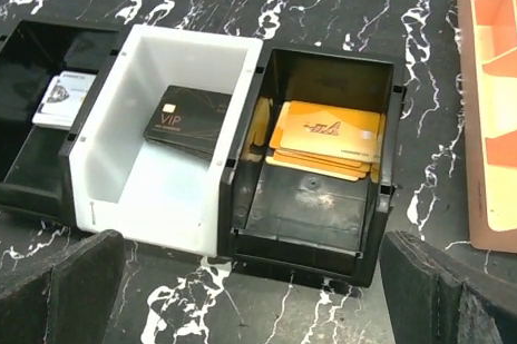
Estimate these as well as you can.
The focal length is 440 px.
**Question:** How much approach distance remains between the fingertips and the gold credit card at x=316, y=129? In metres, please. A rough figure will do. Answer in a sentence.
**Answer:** The axial distance from the jaws to the gold credit card at x=316, y=129 is 0.22 metres.

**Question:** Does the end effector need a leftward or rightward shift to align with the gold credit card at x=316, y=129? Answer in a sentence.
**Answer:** In the photo, the gold credit card at x=316, y=129 is found to the right of the gripper.

